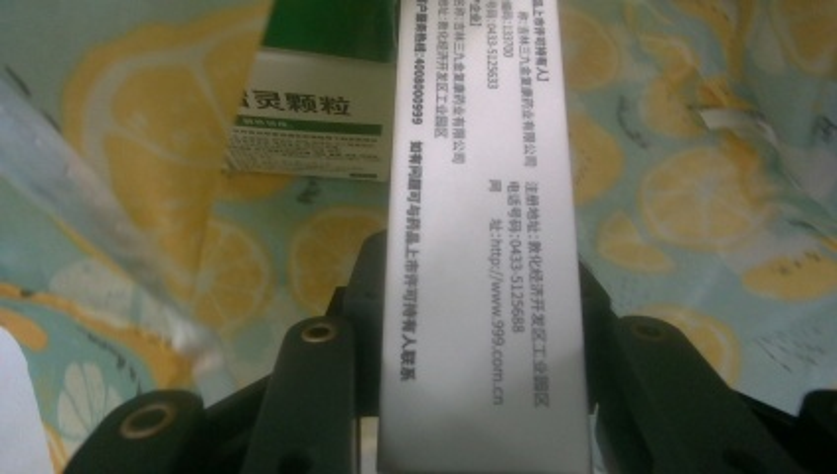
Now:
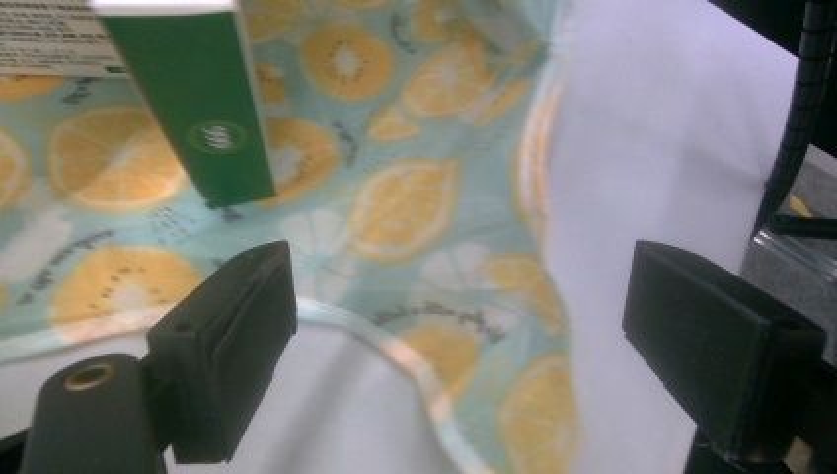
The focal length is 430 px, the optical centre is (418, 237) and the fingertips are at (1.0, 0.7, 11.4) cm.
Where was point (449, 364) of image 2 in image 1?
out of view
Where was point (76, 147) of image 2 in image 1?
[312, 255]
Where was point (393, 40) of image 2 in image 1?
[622, 132]
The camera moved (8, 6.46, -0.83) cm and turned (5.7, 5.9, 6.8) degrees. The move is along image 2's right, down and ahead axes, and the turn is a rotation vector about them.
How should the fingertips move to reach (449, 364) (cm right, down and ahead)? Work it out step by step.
In image 1: out of view, so can't triangulate
Depth ≈ 16.4 cm
Right of the camera = (x - centre x) * depth / focal length = (449 - 418) * 16.4 / 430 = 1.2 cm
Down from the camera = (y - centre y) * depth / focal length = (364 - 237) * 16.4 / 430 = 4.8 cm
From the fingertips = (right, down, depth) - fingertips = (1.2, 4.8, 16.4) - (1.0, 0.7, 11.4) = (0.2, 4.1, 5.0) cm
Between the fingers? no
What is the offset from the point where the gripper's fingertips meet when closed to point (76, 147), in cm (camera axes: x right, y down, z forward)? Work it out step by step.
In image 1: (312, 255)
Lens distortion: small
Corrected for the turn = (312, 255) rotated by (-5.7, -5.9, -6.8) degrees = (268, 315)
Shift in x = 268 - 76 = 192 px
Pixels from centre = 268 - 418 = -150 px
Depth = (focal length * move right - pixels from centre * move ahead) / shift = (430 * 8 - (-150) * (-0.83)) / 192 = (3440 - 124.5) / 192 = 3315.5 / 192 = 17.3 cm
Right of the camera ≈ -14.0 cm
Down from the camera ≈ -3.7 cm
From the fingertips = (right, down, depth) - fingertips = (-14.0, -3.7, 17.3) - (1.0, 0.7, 11.4) = (-15.0, -4.4, 5.9) cm
Between the fingers? no
